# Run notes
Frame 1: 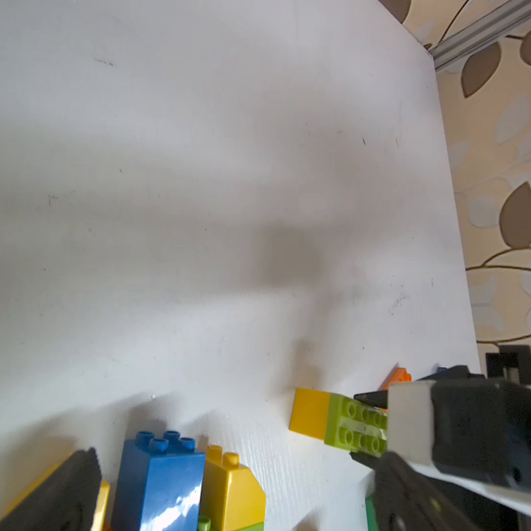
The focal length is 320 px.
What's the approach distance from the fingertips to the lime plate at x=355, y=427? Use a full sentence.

Projected onto the approach axis, the distance from the fingertips to the lime plate at x=355, y=427 comes to 9.9 centimetres.

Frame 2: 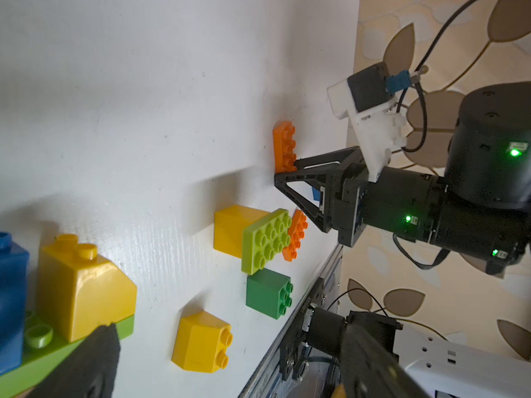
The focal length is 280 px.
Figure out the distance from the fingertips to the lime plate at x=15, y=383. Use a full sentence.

The lime plate at x=15, y=383 sits 7.5 centimetres from the gripper's fingertips.

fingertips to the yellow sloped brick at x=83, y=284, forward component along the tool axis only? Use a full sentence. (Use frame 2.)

The fingertips would come level with the yellow sloped brick at x=83, y=284 after a forward move of 1.9 centimetres.

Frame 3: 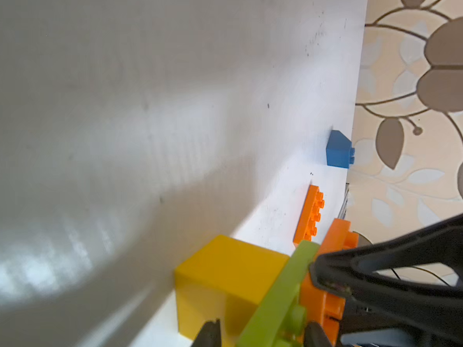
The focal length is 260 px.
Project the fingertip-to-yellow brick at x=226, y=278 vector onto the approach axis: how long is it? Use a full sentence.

The remaining forward travel before the fingers are even with the yellow brick at x=226, y=278 is 1.1 centimetres.

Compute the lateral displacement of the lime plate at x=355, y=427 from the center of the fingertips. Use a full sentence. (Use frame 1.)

The off-center distance of the lime plate at x=355, y=427 from the gripper centerline is 8.5 centimetres to the right.

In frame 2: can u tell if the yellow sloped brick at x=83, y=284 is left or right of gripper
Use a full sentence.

Relative to the gripper, the yellow sloped brick at x=83, y=284 is on the left.

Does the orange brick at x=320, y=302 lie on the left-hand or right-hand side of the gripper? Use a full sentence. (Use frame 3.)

To line up with the orange brick at x=320, y=302, the gripper must shift right.

